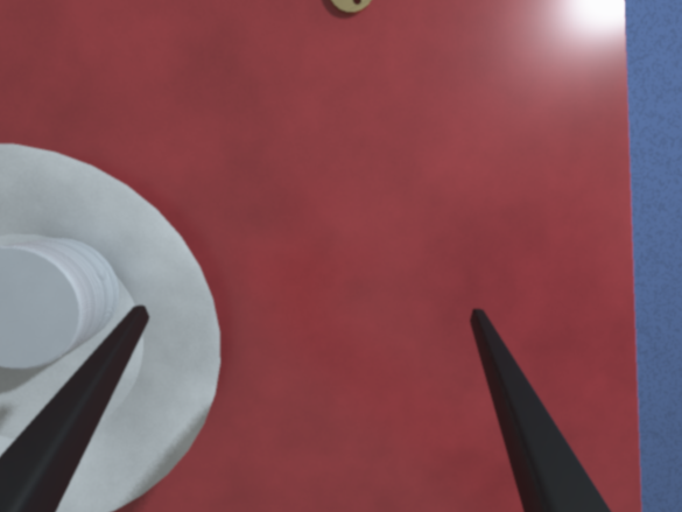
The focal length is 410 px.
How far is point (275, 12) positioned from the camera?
0.189 metres

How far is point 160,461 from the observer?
7.82 inches

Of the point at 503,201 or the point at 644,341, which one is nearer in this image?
the point at 503,201

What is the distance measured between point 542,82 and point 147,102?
0.191 metres

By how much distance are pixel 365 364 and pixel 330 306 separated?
0.037 metres

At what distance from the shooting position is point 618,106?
0.207m

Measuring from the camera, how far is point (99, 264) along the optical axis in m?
0.185

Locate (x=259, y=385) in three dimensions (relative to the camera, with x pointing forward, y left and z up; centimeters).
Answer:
(21.3, 4.2, -6.7)

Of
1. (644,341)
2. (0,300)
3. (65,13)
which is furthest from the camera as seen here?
(644,341)

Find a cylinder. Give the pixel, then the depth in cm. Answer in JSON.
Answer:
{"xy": [40, 301], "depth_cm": 16.1}

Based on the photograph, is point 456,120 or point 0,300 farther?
point 456,120

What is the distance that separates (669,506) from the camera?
4.112ft

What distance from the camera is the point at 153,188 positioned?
0.642 ft

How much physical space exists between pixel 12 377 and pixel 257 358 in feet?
0.376

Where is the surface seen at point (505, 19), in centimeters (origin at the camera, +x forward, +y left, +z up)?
(19.7, -8.0, 11.5)

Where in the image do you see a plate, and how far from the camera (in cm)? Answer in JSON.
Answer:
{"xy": [145, 274], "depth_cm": 19.1}

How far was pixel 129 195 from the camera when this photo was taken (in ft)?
0.592

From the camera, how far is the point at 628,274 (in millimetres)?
220

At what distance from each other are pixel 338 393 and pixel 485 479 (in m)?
0.100
